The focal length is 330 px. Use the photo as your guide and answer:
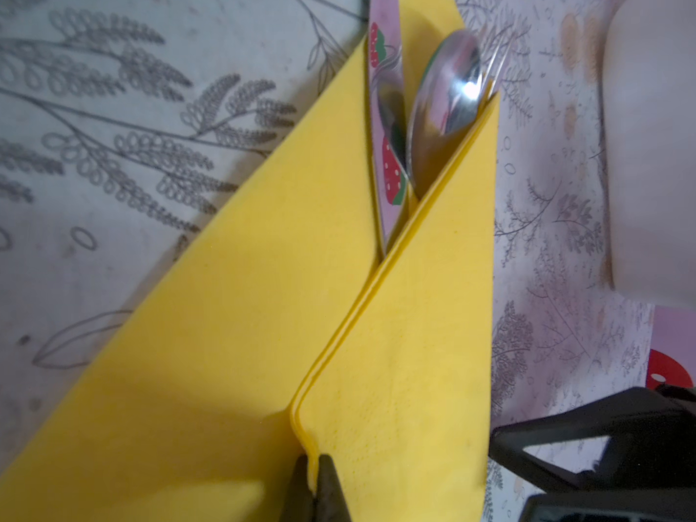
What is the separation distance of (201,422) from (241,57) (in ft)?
0.259

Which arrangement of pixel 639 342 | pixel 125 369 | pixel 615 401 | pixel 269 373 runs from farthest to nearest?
pixel 639 342
pixel 615 401
pixel 269 373
pixel 125 369

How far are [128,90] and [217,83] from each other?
1.9 cm

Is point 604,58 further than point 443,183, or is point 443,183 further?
point 604,58

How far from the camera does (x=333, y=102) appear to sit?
9.2 centimetres

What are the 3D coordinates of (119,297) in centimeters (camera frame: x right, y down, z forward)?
(-4.6, 0.7, 6.1)

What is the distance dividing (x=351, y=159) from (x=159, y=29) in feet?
0.171

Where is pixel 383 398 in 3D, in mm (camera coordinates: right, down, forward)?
(11, 42, 104)

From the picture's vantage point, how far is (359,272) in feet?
0.326

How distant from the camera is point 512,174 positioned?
0.172 meters

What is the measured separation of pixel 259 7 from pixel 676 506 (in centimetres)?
18.8

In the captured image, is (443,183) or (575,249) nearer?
(443,183)

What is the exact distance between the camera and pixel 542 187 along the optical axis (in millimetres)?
199

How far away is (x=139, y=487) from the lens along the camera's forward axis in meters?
0.062

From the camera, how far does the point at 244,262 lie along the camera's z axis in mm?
76

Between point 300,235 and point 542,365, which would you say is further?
point 542,365

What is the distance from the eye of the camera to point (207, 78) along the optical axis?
72mm

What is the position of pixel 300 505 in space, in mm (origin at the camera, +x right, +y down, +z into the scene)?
(-11, 51, 69)

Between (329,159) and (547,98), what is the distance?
0.528 feet

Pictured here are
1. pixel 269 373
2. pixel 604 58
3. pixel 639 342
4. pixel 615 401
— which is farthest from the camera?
pixel 639 342

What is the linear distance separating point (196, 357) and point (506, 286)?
0.513 ft

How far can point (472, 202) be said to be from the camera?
0.427 ft

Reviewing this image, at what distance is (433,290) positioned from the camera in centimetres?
11.8
